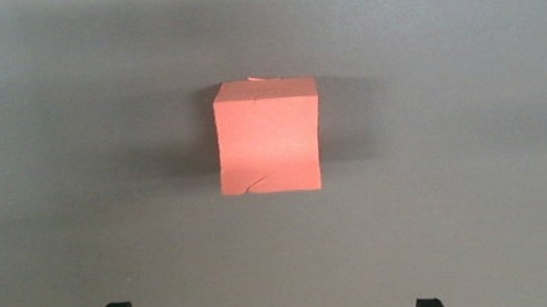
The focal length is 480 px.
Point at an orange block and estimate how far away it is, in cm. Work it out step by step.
Pixel: (267, 116)
Edges: (218, 138), (317, 133)
Apparent size = sqrt((317 - 218)**2 + (138 - 133)**2) = 99 px
Real size ~ 5.8 cm
Distance = focal length * real size / apparent size = 480 * 5.8 / 99 = 28.1 cm
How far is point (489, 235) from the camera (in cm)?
37.0
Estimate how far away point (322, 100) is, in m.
0.333
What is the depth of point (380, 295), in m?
0.382
